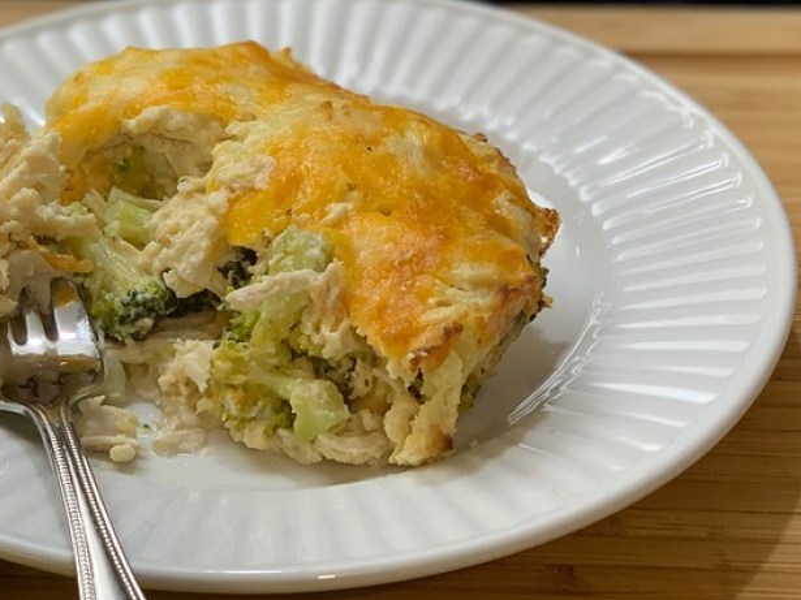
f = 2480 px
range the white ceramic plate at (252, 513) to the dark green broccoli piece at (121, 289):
0.064 meters.
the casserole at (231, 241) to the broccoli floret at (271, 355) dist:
0.025 meters.
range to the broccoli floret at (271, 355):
0.473 meters.
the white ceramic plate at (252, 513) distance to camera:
0.450 meters.
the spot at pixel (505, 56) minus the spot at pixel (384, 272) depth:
0.111 meters.
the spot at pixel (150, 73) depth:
0.515 meters.
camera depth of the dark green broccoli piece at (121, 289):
0.495 meters.
